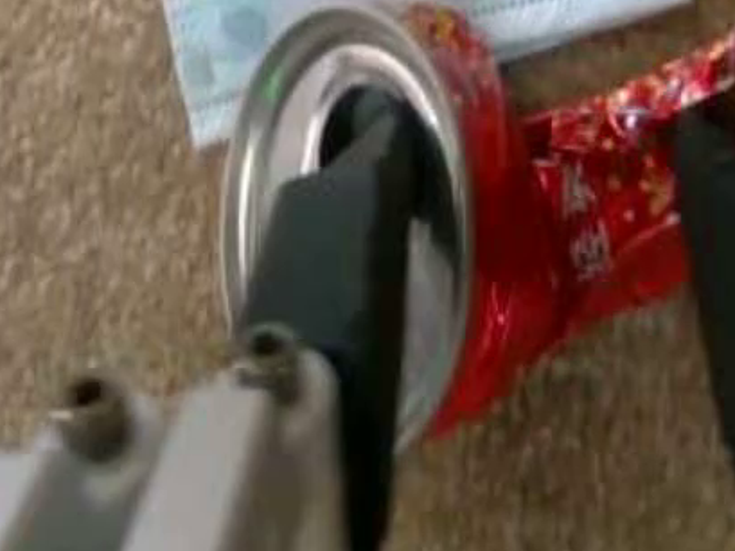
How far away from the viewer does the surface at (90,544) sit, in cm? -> about 8.0 cm
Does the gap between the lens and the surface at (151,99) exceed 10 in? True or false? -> false
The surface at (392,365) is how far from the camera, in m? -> about 0.097 m
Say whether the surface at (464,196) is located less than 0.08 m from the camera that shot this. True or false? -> false
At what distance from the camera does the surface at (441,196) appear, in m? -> about 0.120 m
